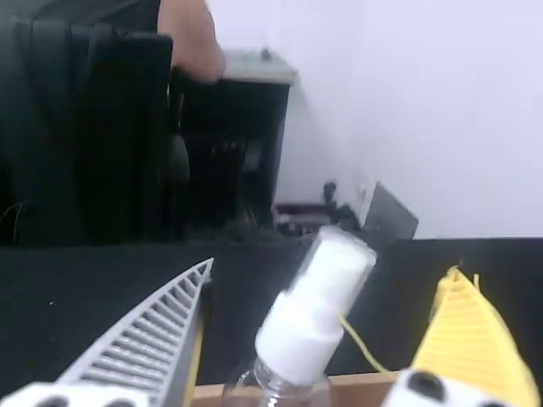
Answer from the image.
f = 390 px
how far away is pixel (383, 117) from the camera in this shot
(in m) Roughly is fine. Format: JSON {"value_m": 1.2}
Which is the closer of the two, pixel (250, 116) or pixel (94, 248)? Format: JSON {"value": "pixel (94, 248)"}
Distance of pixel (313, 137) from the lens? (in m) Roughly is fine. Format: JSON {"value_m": 1.5}
